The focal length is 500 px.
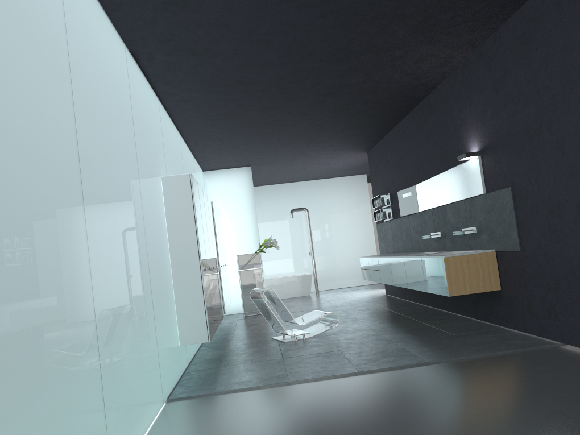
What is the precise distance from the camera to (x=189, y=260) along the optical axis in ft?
21.6

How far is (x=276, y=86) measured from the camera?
7.31 m

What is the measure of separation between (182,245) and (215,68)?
2.29 meters

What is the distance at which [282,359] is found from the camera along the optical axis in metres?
6.58

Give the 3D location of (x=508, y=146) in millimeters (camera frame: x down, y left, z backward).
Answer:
(-884, -2714, -6293)

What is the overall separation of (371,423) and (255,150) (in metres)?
8.30

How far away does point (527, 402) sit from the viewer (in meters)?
3.93

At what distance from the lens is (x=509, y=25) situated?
19.6 feet

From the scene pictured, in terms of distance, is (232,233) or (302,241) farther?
(302,241)

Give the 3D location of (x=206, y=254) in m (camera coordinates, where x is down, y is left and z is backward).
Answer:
(0.54, 1.22, -7.40)

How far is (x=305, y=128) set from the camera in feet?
32.9

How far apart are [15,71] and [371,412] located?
3503mm

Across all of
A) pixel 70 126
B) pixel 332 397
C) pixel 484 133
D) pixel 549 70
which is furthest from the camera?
pixel 484 133

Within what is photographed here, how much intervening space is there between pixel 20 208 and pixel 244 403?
3143 millimetres

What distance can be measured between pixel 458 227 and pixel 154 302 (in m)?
5.00

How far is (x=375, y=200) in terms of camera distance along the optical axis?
12497 mm

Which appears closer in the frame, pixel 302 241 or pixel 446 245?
pixel 446 245

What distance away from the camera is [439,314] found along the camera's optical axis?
28.7 ft

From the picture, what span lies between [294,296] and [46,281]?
13.3 metres

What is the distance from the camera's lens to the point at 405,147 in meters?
10.3

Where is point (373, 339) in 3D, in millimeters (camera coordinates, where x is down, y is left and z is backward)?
(1752, -1201, -7185)

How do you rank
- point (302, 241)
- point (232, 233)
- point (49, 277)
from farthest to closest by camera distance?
point (302, 241)
point (232, 233)
point (49, 277)

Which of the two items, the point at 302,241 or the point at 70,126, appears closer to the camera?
the point at 70,126
